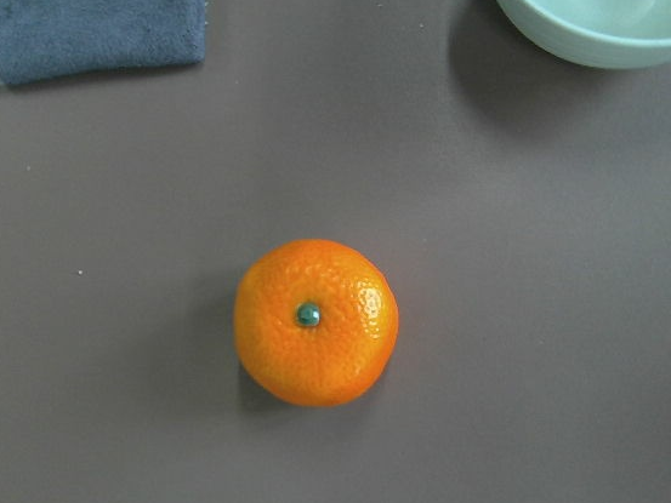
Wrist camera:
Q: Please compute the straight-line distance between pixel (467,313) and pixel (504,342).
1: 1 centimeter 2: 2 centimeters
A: 2
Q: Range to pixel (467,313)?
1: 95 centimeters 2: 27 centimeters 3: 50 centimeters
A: 2
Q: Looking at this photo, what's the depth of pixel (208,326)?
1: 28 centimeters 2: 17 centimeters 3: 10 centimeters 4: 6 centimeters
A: 1
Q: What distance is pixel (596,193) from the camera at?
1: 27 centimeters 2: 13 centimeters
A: 1
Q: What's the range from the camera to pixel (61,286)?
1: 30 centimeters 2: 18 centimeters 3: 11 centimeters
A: 1
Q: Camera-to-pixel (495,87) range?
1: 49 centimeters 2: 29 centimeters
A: 2
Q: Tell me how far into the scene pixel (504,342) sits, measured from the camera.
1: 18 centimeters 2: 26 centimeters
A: 2
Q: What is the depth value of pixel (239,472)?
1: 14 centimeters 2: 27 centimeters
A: 2
